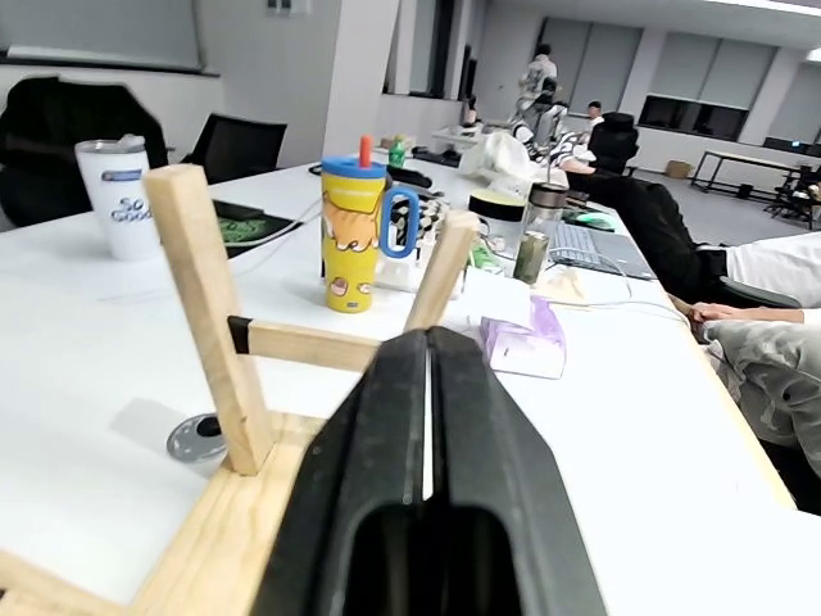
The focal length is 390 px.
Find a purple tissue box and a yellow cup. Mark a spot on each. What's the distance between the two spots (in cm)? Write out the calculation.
Purple tissue box: pixel (534, 352), depth ≈ 47.6 cm
Yellow cup: pixel (354, 225), depth ≈ 50.3 cm
Offset in the image plane ≈ 27.7 cm
Depth offset = 50.3 − 47.6 = 2.7 cm
Straight-line distance = √(offset in the image plane² + depth offset²) = √(27.7² + 2.7²) = 27.8 cm
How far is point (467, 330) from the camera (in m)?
0.575
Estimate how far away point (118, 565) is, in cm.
25.2
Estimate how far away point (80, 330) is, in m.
0.461
